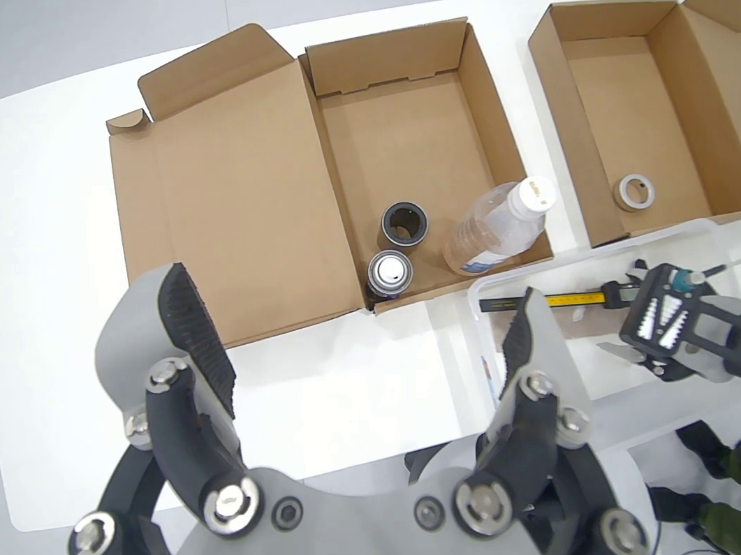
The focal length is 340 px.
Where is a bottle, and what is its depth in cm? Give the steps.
Location: (499, 230)
Edges: (481, 196), (519, 255)
Size in pixels = √((519 - 481)² + (255 - 196)²) = 70 px
Actual size ≈ 6.5 cm
Distance from the camera = focal length × actual size / size in pixels = 340 × 6.5 / 70 = 31.6 cm
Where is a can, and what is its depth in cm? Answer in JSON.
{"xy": [388, 271], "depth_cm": 31.9}
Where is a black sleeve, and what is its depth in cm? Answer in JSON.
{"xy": [404, 224], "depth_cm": 38.6}
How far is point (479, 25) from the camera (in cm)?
47.7
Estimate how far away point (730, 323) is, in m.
0.236
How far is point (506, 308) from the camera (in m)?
0.414
